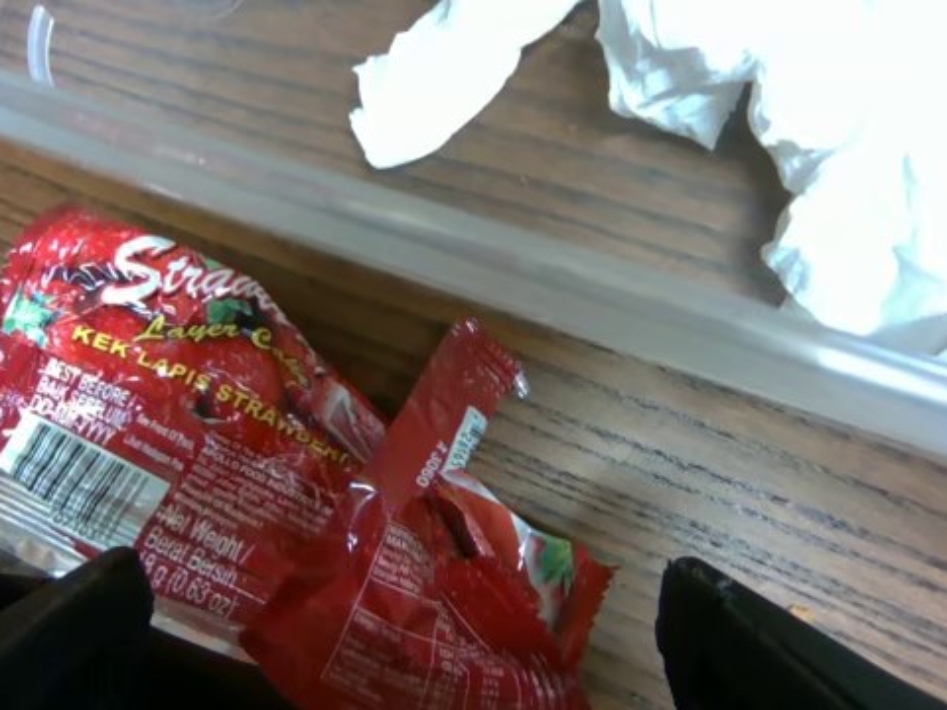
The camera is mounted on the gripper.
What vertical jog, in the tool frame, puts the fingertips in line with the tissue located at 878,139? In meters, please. 0.058 m up
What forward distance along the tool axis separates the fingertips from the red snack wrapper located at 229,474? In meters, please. 0.035 m
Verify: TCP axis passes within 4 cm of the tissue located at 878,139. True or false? False
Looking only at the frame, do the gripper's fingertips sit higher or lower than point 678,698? Higher
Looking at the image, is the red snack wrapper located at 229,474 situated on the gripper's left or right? Left
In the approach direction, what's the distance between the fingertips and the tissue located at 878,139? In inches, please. 1.7 in
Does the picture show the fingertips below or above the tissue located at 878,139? Below
